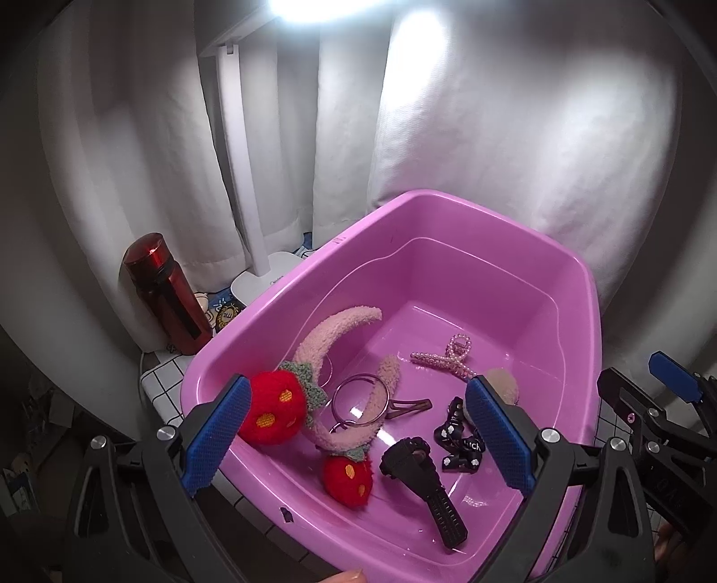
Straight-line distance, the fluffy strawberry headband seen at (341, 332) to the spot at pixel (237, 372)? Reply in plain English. The fluffy strawberry headband seen at (341, 332) and the spot at pixel (237, 372) sit about 0.103 meters from each other.
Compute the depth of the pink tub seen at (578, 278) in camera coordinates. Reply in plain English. The depth at the pink tub seen at (578, 278) is 0.238 meters.
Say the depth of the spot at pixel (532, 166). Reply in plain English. From the viewpoint of this photo, the spot at pixel (532, 166) is 0.274 meters away.
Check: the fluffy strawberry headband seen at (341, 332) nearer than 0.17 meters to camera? no
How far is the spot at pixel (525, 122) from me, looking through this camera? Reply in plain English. In camera coordinates, the spot at pixel (525, 122) has a depth of 0.241 meters.
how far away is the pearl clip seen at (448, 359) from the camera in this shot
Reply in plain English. The pearl clip seen at (448, 359) sits 0.343 meters from the camera.
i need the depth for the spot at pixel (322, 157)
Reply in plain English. The camera sees the spot at pixel (322, 157) at a depth of 0.378 meters.
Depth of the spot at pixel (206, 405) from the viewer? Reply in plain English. Seen from the camera, the spot at pixel (206, 405) lies at a depth of 0.081 meters.
